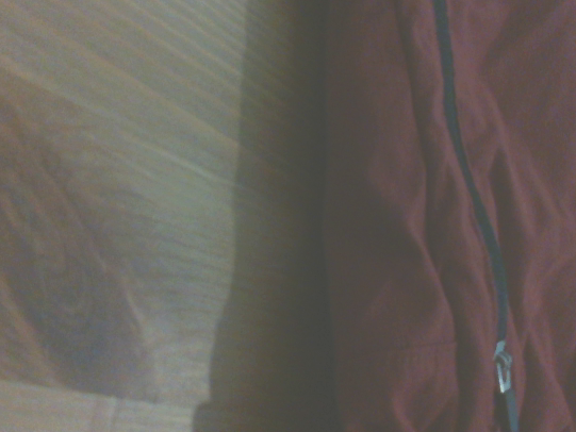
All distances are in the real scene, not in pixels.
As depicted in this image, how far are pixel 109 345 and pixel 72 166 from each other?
3.2 centimetres

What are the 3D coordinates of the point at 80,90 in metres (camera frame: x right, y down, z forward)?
(-0.037, -0.022, 0.116)

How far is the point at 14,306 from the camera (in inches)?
4.03

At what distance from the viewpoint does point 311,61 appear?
163mm

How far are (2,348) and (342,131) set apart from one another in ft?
0.266

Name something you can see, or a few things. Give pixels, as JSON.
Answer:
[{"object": "single zip", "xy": [467, 167]}]

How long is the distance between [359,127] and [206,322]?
5.4 centimetres

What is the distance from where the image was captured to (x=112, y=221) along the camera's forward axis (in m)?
0.117

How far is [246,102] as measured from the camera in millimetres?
145

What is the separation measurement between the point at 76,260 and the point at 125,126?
2.7cm

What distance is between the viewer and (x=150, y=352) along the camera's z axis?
0.118 m

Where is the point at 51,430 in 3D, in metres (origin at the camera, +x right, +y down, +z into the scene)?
(-0.037, 0.034, 0.104)

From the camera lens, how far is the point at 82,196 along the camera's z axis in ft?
0.371

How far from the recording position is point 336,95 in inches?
5.75

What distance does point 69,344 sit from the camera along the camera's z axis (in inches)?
4.24
